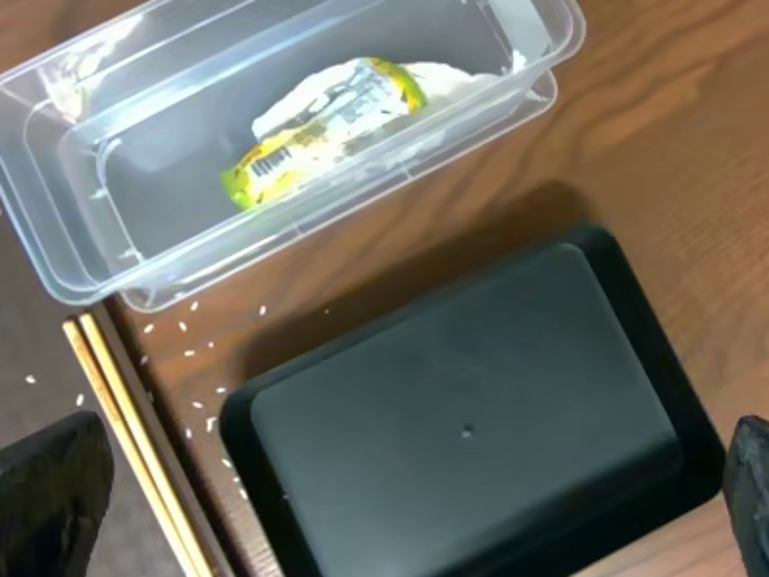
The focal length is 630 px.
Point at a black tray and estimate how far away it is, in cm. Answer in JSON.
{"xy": [481, 439], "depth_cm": 40.7}
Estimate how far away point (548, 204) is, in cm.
42.9
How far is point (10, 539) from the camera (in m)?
0.075
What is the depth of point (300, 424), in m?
0.404
